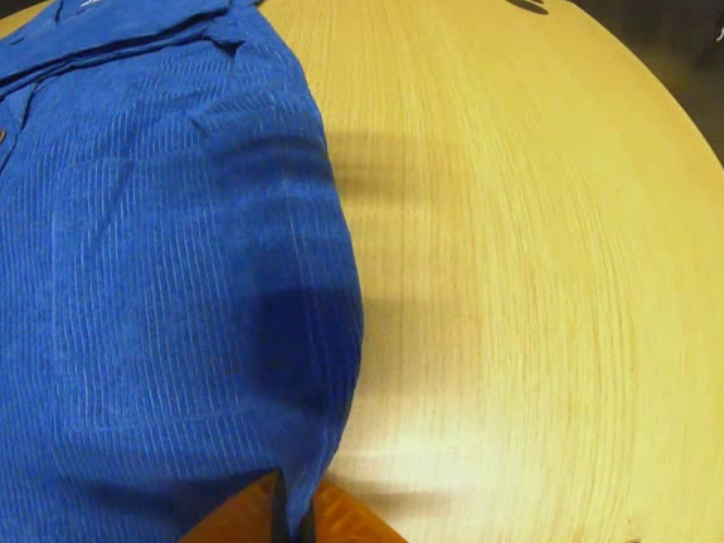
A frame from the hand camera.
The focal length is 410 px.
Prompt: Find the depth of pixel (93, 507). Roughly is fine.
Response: 101 millimetres.

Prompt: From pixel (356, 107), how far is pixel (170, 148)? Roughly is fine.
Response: 103 millimetres.

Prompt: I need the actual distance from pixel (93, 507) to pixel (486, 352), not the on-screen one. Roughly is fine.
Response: 172 millimetres.

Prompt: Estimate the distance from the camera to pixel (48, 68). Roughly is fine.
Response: 194 millimetres.

